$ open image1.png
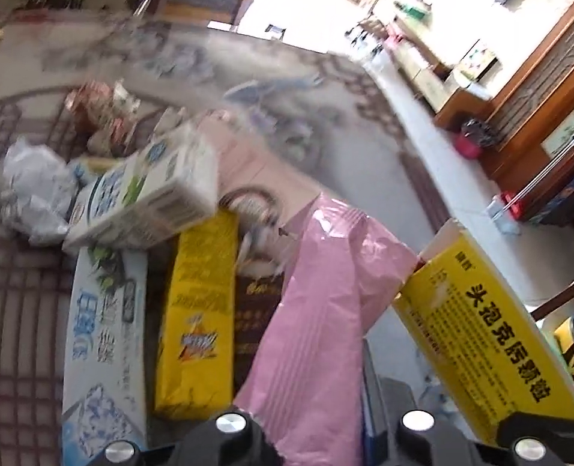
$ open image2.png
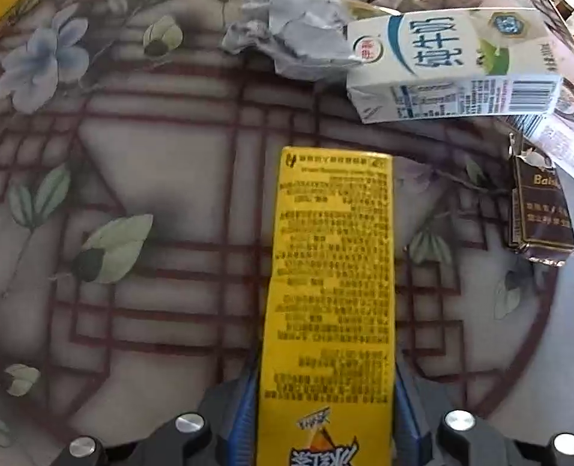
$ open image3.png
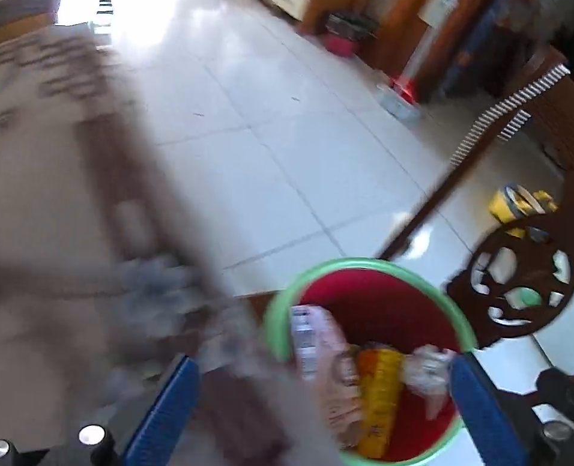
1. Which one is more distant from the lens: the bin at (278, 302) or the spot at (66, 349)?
the bin at (278, 302)
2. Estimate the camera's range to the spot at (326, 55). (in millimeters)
2151 millimetres
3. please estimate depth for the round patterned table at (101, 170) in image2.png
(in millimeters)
160 millimetres
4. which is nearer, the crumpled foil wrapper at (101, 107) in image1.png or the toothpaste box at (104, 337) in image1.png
the toothpaste box
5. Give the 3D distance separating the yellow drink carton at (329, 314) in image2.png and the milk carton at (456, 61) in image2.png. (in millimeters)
136 millimetres
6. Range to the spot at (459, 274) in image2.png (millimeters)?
182 millimetres
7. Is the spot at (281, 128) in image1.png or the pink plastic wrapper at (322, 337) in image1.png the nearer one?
the pink plastic wrapper at (322, 337) in image1.png
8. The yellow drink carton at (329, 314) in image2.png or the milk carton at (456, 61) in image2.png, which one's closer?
the yellow drink carton
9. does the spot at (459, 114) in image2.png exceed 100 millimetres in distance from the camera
yes
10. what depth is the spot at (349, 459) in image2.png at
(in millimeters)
84 millimetres
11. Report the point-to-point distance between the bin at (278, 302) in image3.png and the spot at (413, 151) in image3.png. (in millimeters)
1642 millimetres
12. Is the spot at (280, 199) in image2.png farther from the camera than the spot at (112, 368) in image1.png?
no
